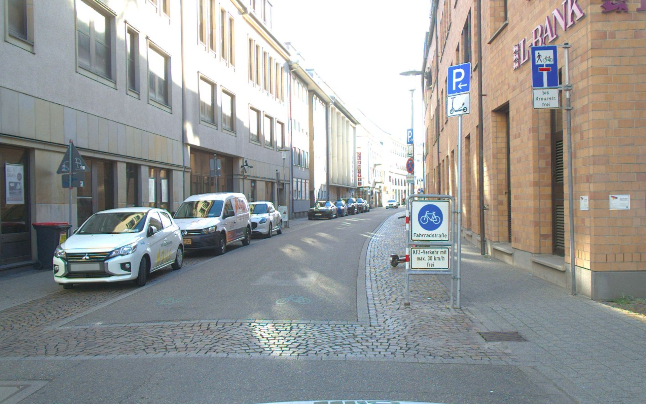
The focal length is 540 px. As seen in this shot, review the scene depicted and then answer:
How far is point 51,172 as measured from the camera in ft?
44.3

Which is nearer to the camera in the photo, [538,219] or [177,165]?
[538,219]

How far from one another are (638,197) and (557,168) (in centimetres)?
256

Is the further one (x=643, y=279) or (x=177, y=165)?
(x=177, y=165)

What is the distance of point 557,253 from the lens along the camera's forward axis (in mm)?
10538

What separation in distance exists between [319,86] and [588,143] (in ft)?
162

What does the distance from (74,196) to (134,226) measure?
2.25 m

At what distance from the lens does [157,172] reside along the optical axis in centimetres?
2074

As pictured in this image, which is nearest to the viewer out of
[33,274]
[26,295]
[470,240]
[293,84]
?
[26,295]

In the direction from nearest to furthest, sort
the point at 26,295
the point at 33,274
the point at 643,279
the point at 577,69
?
1. the point at 643,279
2. the point at 577,69
3. the point at 26,295
4. the point at 33,274

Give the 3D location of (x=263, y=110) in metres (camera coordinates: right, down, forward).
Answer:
(-4.28, -5.60, 36.07)

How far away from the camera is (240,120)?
102ft

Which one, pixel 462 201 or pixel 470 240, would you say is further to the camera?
pixel 462 201

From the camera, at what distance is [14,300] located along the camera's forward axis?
959cm

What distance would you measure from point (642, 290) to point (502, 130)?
20.7 ft

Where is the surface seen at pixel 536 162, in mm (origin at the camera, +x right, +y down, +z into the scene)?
(4094, -678, 10670)

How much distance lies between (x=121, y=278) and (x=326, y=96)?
47.6 metres

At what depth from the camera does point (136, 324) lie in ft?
23.7

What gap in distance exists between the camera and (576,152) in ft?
28.7

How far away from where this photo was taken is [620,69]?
8.01 m

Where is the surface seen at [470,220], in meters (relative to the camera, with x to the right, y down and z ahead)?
(5.12, 0.74, 19.57)

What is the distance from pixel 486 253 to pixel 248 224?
8.53m

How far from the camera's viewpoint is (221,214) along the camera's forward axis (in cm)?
1648
